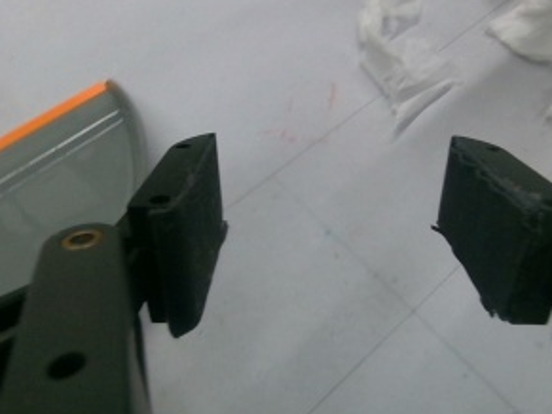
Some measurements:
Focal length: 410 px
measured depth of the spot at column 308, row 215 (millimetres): 192
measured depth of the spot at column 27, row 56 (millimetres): 286
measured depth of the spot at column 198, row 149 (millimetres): 103
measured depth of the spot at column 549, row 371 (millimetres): 143
